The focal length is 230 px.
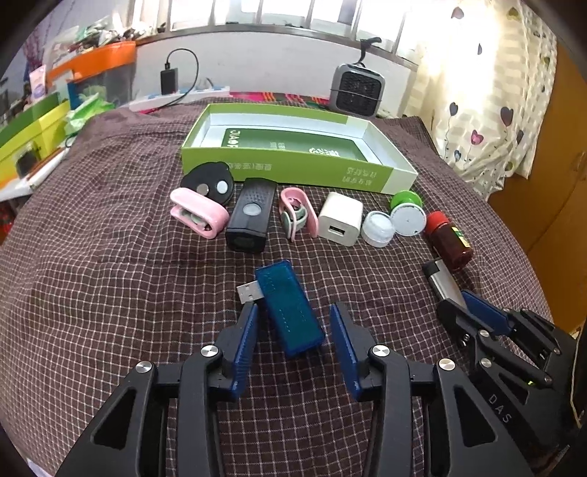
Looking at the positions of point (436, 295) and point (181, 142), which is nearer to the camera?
point (436, 295)

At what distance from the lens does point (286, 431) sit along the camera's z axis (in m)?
0.085

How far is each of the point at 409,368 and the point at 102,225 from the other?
22.7cm

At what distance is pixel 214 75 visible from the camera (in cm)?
48.9

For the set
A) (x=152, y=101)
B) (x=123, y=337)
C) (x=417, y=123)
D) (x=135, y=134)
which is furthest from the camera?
(x=417, y=123)

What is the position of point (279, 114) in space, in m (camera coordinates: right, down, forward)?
(-0.019, -0.188, 0.275)

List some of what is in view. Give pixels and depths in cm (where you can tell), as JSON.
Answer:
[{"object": "open green box", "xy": [294, 161], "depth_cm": 18.7}, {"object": "charger", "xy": [168, 80], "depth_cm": 35.4}, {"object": "heart-patterned curtain", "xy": [488, 110]}, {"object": "blue USB stick", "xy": [290, 306], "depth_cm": 11.7}, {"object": "grey heater", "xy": [358, 88], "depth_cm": 39.0}]

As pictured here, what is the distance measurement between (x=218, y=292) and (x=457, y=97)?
29.33 inches

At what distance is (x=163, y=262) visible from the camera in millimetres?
134

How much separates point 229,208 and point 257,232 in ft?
0.175

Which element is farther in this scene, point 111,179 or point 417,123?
point 417,123

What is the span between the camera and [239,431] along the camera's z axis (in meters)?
0.081

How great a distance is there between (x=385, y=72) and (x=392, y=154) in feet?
1.678

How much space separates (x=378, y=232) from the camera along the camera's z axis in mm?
168

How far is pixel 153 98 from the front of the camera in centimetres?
36.1

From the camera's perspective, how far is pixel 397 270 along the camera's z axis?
0.535 feet

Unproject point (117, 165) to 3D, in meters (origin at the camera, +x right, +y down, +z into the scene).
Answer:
(-0.205, -0.098, 0.191)

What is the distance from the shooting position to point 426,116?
536mm
